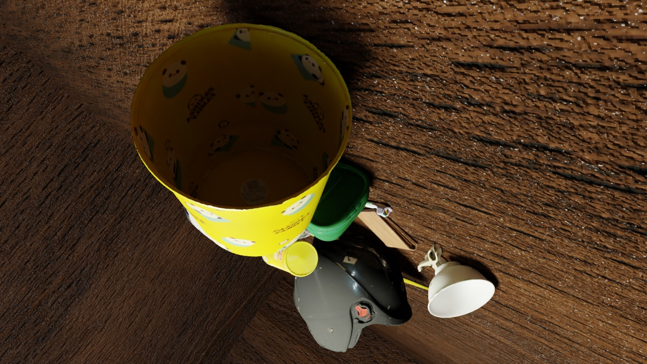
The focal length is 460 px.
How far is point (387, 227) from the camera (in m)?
0.91
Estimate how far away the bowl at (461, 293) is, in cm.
82.0
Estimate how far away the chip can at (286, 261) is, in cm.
102.9
